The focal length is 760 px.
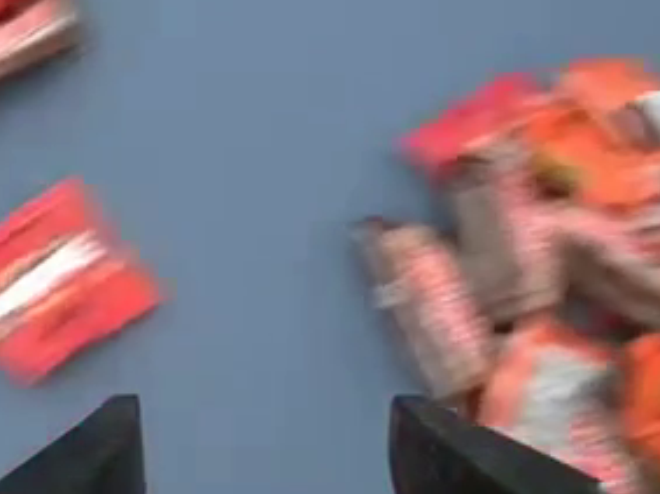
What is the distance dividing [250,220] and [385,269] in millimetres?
67

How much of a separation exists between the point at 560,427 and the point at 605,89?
6.81 inches

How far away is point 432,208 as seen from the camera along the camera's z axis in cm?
38.1

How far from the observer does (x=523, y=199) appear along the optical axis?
0.36m

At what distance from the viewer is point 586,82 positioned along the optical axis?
0.41 meters

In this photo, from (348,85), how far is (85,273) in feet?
0.55

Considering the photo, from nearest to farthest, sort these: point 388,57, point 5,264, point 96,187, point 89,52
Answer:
point 5,264 < point 96,187 < point 89,52 < point 388,57

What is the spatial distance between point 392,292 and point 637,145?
0.14m

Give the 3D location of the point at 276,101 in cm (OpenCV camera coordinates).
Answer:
(-2.9, -7.3, 39.0)

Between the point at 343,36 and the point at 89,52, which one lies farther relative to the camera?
the point at 343,36

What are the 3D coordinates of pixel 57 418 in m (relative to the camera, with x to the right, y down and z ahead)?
(-0.116, 0.073, 0.303)

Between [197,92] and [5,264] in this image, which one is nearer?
[5,264]

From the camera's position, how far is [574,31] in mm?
445

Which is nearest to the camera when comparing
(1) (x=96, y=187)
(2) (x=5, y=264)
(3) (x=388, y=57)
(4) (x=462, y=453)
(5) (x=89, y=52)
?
(4) (x=462, y=453)

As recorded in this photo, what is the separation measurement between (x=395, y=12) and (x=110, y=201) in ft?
0.62

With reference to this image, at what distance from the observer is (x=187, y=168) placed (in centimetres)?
36.4

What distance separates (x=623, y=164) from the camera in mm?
381

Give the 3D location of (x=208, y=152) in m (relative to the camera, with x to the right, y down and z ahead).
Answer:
(-0.060, -0.046, 0.370)

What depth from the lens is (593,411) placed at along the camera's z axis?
0.33 m

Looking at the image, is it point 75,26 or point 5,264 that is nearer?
point 5,264

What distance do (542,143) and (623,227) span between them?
2.10 inches

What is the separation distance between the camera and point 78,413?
1.003 ft

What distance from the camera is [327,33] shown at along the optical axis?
413mm
